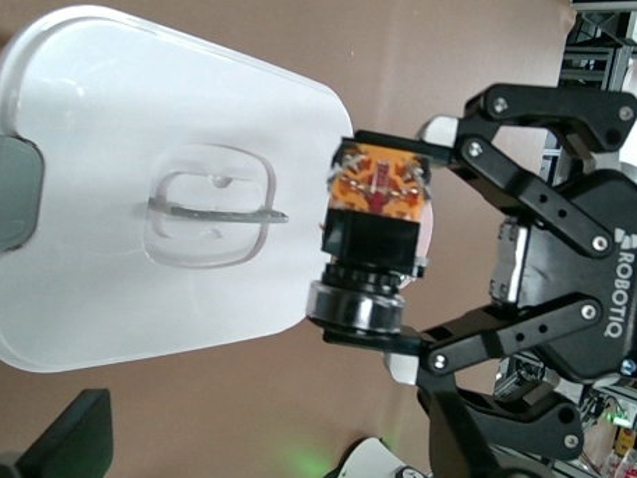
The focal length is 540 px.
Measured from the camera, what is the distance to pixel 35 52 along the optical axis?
29.1cm

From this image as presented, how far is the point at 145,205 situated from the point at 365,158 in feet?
0.810

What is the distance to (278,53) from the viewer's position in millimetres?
631

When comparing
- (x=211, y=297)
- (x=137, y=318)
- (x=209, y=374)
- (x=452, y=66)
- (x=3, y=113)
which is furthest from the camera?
(x=452, y=66)

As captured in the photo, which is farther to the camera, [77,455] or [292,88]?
[292,88]

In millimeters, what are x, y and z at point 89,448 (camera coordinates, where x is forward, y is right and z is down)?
(137, -58, 53)

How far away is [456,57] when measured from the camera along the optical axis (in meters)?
0.953

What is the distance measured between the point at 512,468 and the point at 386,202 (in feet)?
0.265

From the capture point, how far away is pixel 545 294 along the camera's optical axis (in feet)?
0.673

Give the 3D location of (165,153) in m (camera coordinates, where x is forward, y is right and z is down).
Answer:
(0.374, -0.108, -0.060)

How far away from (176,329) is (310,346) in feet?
1.403

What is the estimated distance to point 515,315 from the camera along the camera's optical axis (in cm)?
20.7

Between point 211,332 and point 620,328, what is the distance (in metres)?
0.324

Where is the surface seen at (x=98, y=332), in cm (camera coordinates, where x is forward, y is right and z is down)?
(36.8, -15.1, 6.4)

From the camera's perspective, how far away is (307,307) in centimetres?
18.4

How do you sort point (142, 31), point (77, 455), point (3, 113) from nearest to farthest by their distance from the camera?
point (77, 455)
point (3, 113)
point (142, 31)

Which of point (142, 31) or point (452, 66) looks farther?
point (452, 66)

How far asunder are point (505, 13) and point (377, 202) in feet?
3.442

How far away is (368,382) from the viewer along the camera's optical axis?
39.12 inches

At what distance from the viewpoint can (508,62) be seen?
111.9cm

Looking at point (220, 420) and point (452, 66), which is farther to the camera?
point (452, 66)

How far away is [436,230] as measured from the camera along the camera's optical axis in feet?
3.456

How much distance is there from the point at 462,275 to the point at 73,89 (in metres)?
1.014
